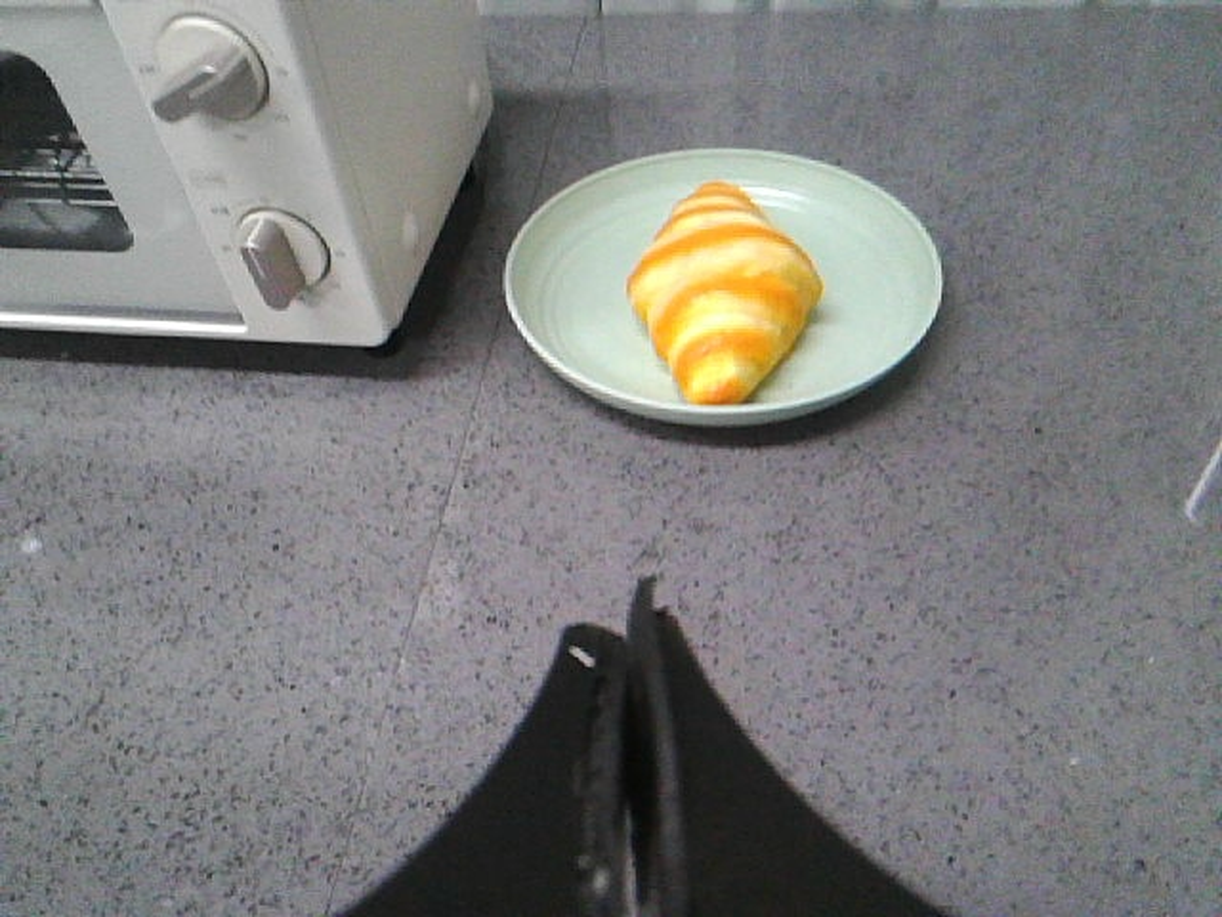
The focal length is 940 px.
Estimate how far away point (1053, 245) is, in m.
0.466
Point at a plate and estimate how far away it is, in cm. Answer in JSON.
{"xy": [575, 253], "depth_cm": 46.5}
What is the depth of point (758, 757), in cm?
8.2
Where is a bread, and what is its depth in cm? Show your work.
Location: (722, 291)
Endpoints: (656, 237), (780, 361)
Apparent size = √((780 - 656)² + (361 - 237)²) = 175 px
True size ≈ 7.9 cm
Depth = focal length × true size / apparent size = 940 × 7.9 / 175 = 42.4 cm
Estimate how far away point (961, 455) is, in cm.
37.7
